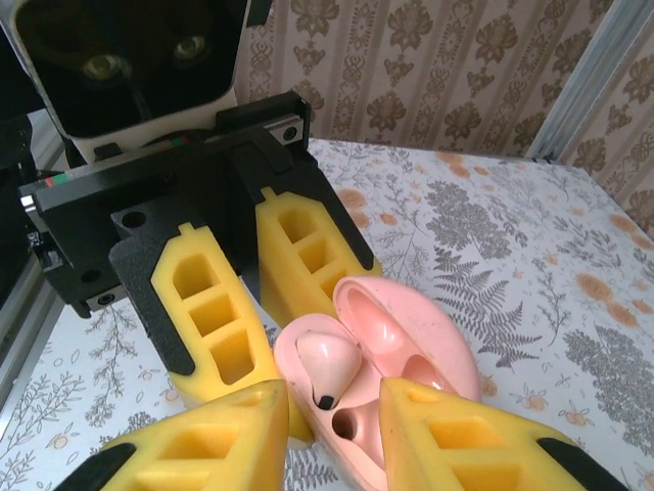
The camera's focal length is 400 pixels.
**Relative to the point where the closed fingertips meet, find the position of the small pink plastic earbud along the camera axes x right, y down, z forward. Give the answer in cm.**
(-0.1, -0.9, 0.1)

